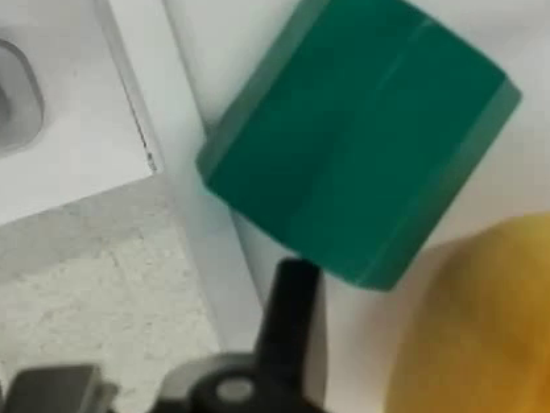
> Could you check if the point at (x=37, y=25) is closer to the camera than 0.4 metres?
Nope
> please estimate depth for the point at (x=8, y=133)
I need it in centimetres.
50.9
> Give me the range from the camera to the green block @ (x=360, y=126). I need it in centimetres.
14.8
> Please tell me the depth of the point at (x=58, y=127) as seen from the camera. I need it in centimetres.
52.3
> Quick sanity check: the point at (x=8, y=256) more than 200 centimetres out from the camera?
Nope
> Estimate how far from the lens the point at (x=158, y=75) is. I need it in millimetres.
167
